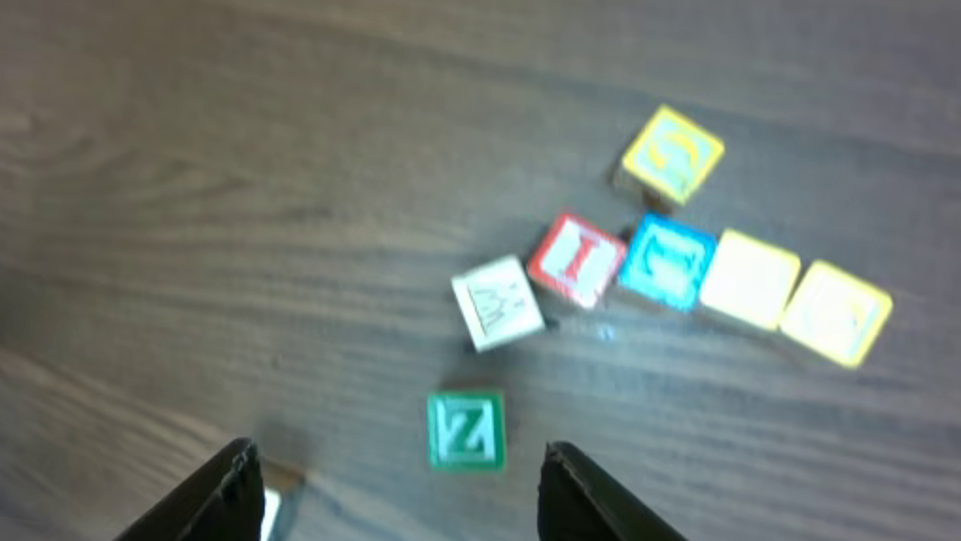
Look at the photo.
<question>To avoid the blue-faced wooden cube at (670, 254), does the gripper go right or left?</question>
<answer>left</answer>
<question>Relative to the green block at (464, 411), is the gripper on the right or the left in this photo?</question>
<answer>left</answer>
<question>On which side of the pale yellow block at (838, 311) do the gripper's jaws appear in the photo, left or right?</question>
<answer>left</answer>
<question>The pale yellow block at (838, 311) doesn't move. Which direction in the frame, up or down, does the green block at (464, 411) have to travel to reach it?</question>
<answer>up</answer>
<question>Which vertical direction in the frame gets the green block at (464, 411) over to the blue-faced wooden cube at (670, 254)?</question>
<answer>up</answer>
